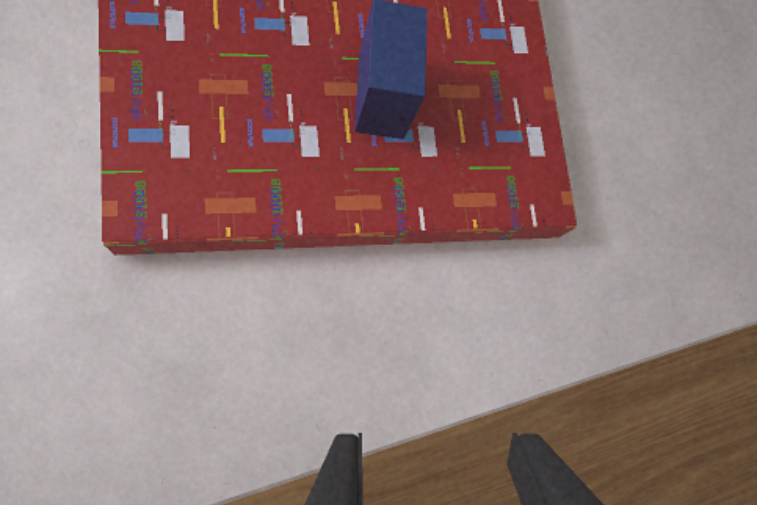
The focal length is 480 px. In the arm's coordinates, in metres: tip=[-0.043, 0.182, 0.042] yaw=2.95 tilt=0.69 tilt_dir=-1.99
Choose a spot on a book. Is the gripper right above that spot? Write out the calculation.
Book: at (279, 99)
Going straight down, the gripper lands at: (345, 422)
Gap right in the image: about -0.034 m
Gap up in the image: about 0.148 m
Image right, in the arm's axes = (cos(yaw), sin(yaw)) = (cos(2.95), sin(2.95)) = (-0.982, 0.190)
Image up, in the arm's axes = (-sin(yaw), cos(yaw)) = (-0.190, -0.982)
Move = gap right * image right + gap up * image up = -0.034 * (-0.982, 0.190) + 0.148 * (-0.190, -0.982) = (0.005, -0.152) m
Goal = tip + move = (-0.043, 0.182) + (0.005, -0.152) = (-0.038, 0.030) m
Distance to move = sqrt(0.005^2 + (-0.152)^2) = 0.152 m
Lined up (within 0.02 m)? 0.152 >= 0.02, so no
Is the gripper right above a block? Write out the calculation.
Block: at (391, 69)
Going straight down, the gripper lands at: (345, 422)
Gap right in the image: about 0.011 m
Gap up in the image: about 0.144 m
Image right, in the arm's axes = (cos(yaw), sin(yaw)) = (cos(2.95), sin(2.95)) = (-0.982, 0.190)
Image up, in the arm's axes = (-sin(yaw), cos(yaw)) = (-0.190, -0.982)
Move = gap right * image right + gap up * image up = 0.011 * (-0.982, 0.190) + 0.144 * (-0.190, -0.982) = (-0.038, -0.139) m
Goal = tip + move = (-0.043, 0.182) + (-0.038, -0.139) = (-0.081, 0.043) m
Distance to move = sqrt((-0.038)^2 + (-0.139)^2) = 0.144 m
Lined up (within 0.02 m)? 0.144 >= 0.02, so no
